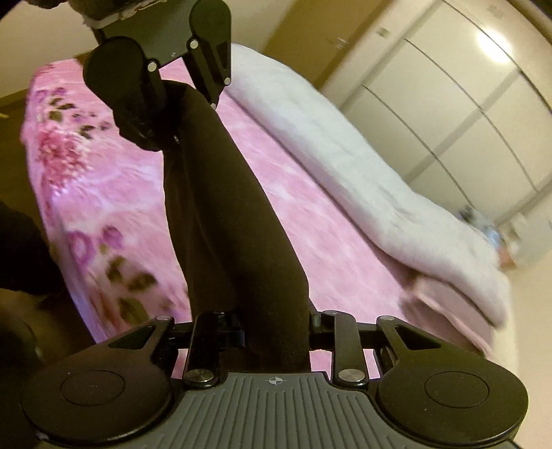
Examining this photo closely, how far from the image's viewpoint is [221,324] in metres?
0.088

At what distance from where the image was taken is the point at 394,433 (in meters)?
0.036

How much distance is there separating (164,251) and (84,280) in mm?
172

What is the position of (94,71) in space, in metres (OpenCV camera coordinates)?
(-0.127, -0.116, 0.114)

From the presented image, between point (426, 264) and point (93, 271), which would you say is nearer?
point (93, 271)

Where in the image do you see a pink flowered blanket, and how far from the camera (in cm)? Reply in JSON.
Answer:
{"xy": [97, 193], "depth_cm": 44.9}

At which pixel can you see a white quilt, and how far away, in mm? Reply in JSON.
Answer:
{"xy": [362, 173], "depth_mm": 898}

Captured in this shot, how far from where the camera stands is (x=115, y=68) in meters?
0.121

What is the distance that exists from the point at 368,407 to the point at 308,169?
885 millimetres

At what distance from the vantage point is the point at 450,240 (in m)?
0.801

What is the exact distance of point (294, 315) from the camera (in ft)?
0.316

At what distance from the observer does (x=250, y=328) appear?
0.315 ft

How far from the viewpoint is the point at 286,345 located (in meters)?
0.093

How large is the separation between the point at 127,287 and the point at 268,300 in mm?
401

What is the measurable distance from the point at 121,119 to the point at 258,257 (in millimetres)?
164

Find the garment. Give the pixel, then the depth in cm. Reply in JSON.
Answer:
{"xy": [224, 214], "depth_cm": 10.4}

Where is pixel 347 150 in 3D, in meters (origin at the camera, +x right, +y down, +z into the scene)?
(0.267, -0.346, 0.936)

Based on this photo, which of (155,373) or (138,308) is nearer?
(155,373)

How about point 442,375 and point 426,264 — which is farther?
point 426,264

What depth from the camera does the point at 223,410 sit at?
0.145 feet
